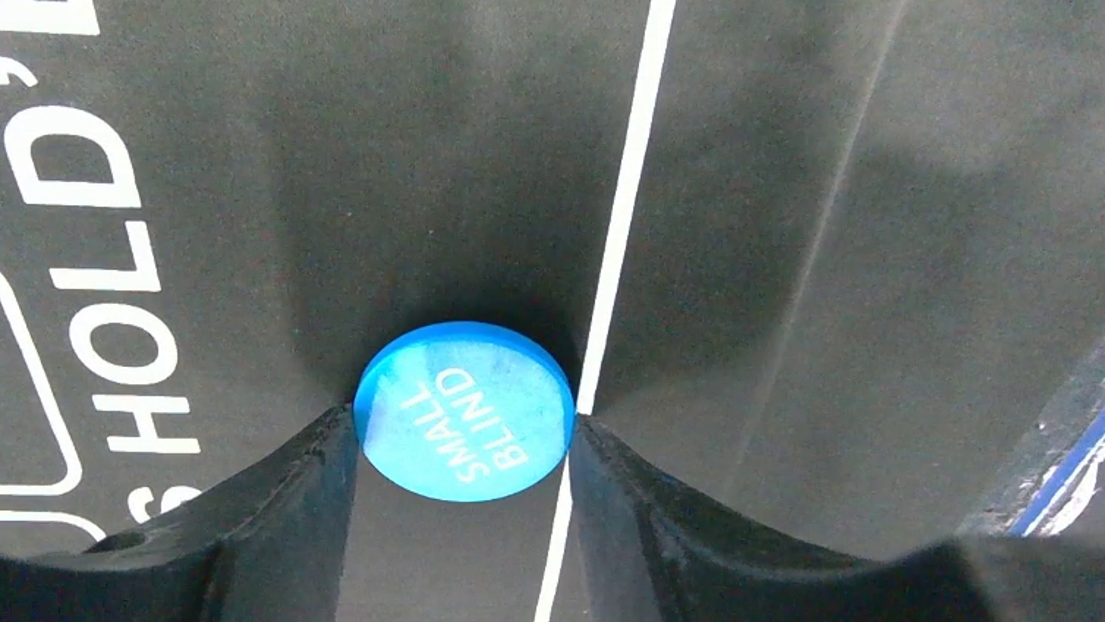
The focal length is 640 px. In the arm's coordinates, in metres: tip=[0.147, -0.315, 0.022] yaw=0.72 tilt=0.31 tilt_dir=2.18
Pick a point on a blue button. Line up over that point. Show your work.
Blue button: at (463, 405)
Spot straight below the gripper: (461, 424)
Offset right in the picture: about 0.000 m
Offset up in the picture: about 0.009 m
Picture right, in the arm's axes = (cos(yaw), sin(yaw)) = (cos(0.72), sin(0.72)) = (0.752, 0.659)
Picture up, in the arm's axes = (-sin(yaw), cos(yaw)) = (-0.659, 0.752)
Move = offset right * picture right + offset up * picture up = 0.000 * (0.752, 0.659) + 0.009 * (-0.659, 0.752) = (-0.006, 0.007) m
New position = tip + move = (0.147, -0.315) + (-0.006, 0.007) = (0.141, -0.308) m
Distance to move = sqrt((-0.006)^2 + 0.007^2) = 0.009 m
Lined up before moving (within 0.02 m)? 0.009 < 0.02, so yes
